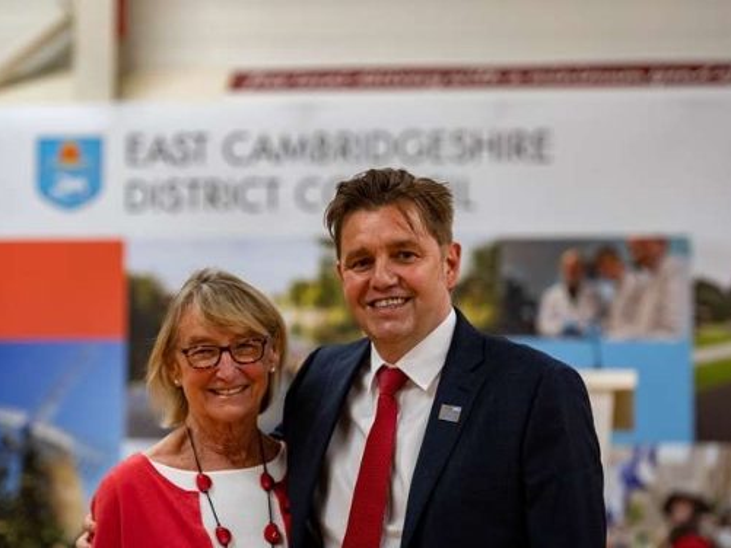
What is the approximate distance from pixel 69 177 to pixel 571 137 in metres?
2.48

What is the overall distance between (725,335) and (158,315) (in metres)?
2.75

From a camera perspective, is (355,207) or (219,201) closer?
(355,207)

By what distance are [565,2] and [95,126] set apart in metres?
2.43

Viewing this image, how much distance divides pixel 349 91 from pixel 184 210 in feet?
3.33

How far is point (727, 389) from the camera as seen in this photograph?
5.94 metres

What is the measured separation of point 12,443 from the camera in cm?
623

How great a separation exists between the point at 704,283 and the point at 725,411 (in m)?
0.62

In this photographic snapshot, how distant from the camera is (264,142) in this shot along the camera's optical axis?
6186 mm

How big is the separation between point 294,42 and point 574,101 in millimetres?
1449

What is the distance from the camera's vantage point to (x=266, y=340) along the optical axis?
97.3 inches

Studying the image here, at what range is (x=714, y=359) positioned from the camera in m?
5.97

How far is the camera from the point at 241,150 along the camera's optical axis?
619 centimetres

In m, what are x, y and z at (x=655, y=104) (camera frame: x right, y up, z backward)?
(1.39, 0.81, -6.01)

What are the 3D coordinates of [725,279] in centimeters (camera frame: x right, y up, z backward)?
(171, -2, -598)

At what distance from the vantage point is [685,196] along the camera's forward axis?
6003mm

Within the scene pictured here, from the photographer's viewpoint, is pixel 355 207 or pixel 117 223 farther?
pixel 117 223

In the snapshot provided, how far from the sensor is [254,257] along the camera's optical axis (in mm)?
6161

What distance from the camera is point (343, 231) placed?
2298mm

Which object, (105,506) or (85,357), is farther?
(85,357)

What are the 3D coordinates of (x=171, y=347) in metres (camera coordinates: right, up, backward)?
(-0.38, -0.14, -2.45)
